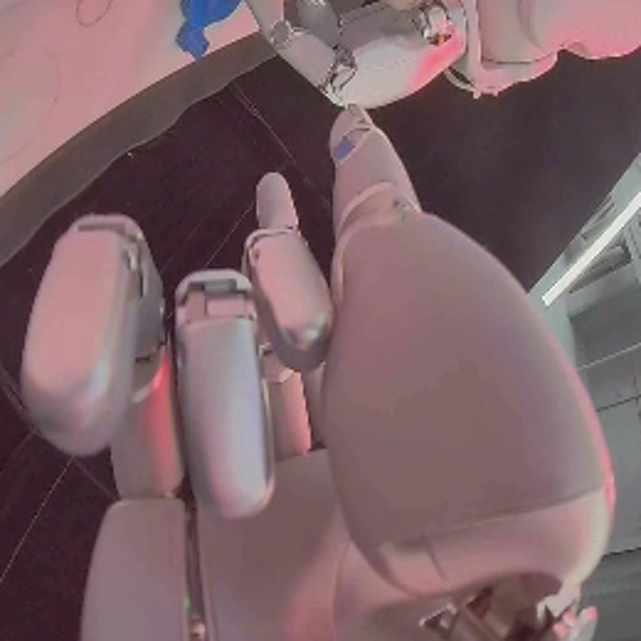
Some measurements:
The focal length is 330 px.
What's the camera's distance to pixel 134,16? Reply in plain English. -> About 6.3 in from the camera.
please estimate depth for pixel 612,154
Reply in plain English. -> I'd say 28.4 in.
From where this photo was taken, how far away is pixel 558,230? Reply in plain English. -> Roughly 35.8 in.
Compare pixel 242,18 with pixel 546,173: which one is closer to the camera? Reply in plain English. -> Pixel 242,18 is closer.
